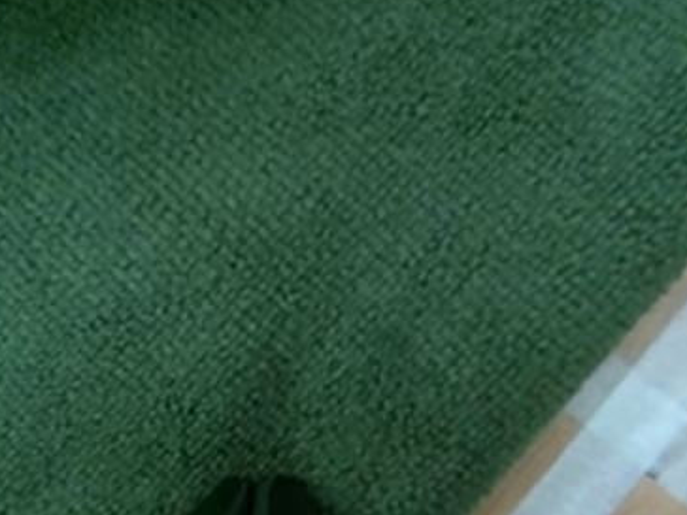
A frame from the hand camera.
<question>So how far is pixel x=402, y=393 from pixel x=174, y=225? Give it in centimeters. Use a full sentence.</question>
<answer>Taking depth into account, pixel x=402, y=393 and pixel x=174, y=225 are 4.5 cm apart.</answer>
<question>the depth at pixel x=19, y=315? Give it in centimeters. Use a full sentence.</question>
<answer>Looking through the camera, pixel x=19, y=315 is about 12.0 cm away.</answer>
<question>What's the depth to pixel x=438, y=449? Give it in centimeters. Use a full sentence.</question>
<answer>Pixel x=438, y=449 appears at a camera distance of 10.9 cm.</answer>
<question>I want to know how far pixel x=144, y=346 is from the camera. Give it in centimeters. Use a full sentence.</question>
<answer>The estimated depth of pixel x=144, y=346 from the camera is 11.6 cm.</answer>
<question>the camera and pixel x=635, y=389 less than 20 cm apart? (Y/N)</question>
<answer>Y.</answer>
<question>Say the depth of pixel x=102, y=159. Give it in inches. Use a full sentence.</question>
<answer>The estimated depth of pixel x=102, y=159 from the camera is 4.8 in.</answer>
